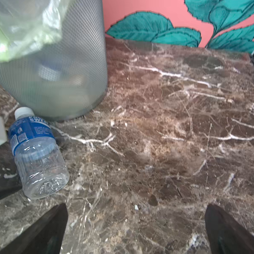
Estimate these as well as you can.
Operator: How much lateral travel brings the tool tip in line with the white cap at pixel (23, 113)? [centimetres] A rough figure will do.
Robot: About 20 centimetres to the left.
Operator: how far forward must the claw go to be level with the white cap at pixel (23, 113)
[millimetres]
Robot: Something like 183 millimetres.
